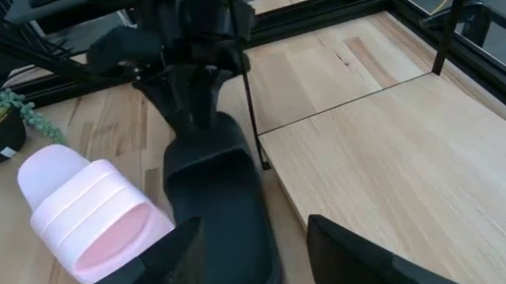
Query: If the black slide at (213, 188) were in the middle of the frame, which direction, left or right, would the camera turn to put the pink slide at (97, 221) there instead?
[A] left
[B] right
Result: [A] left
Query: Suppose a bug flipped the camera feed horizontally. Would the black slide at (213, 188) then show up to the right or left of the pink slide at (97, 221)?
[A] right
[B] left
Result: [B] left
